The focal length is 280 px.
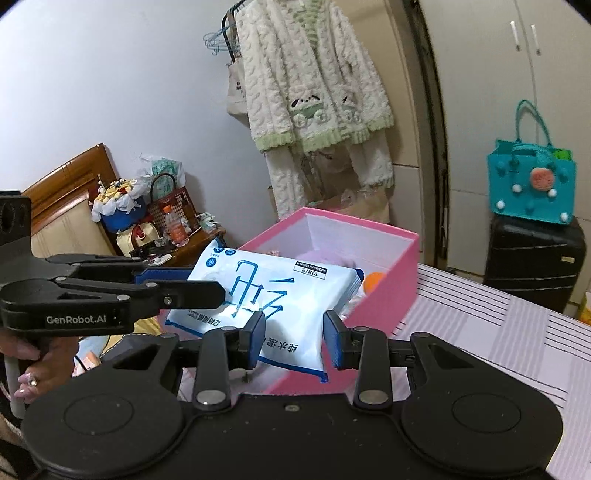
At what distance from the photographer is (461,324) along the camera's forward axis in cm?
29.7

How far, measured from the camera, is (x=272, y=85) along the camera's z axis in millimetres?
722

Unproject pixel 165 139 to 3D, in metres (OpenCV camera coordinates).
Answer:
(-0.601, -0.555, 1.132)

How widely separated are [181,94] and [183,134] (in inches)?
8.23

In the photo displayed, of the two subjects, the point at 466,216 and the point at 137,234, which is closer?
the point at 466,216

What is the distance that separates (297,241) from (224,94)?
1.18 metres

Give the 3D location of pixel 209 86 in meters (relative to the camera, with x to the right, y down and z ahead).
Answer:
(-0.416, -0.852, 1.157)

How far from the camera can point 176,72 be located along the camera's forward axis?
1030mm

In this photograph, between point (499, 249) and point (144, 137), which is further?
point (144, 137)

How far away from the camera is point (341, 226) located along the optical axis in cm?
39.4

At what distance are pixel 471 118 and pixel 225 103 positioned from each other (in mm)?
1142

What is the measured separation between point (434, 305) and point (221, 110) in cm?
134.1

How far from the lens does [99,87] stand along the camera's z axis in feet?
2.75

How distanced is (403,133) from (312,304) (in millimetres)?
1100

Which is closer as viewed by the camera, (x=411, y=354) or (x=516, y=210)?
(x=411, y=354)

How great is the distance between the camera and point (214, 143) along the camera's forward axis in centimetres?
128.7

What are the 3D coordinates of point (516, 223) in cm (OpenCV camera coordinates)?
(65.9, -9.6, 60.4)

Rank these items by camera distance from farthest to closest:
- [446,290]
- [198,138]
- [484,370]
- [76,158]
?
[198,138], [76,158], [446,290], [484,370]

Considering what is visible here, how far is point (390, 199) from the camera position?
49.72 inches

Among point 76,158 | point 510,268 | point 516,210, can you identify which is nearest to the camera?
point 516,210

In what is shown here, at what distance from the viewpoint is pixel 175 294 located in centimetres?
14.1

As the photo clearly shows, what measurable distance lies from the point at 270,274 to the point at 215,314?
4.4 centimetres

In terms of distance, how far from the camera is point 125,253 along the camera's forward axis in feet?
3.29
